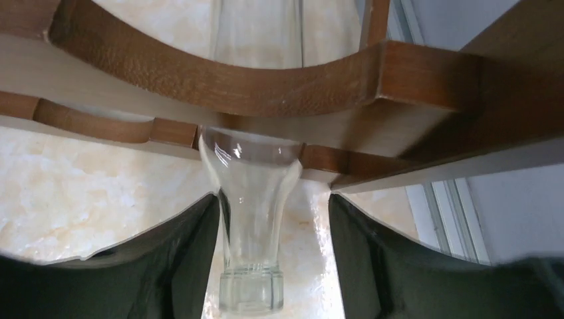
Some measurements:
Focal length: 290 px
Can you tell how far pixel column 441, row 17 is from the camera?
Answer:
25.4 cm.
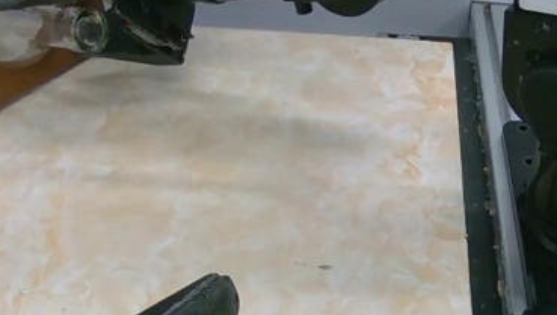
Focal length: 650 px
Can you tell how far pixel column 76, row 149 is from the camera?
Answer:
48.8 cm.
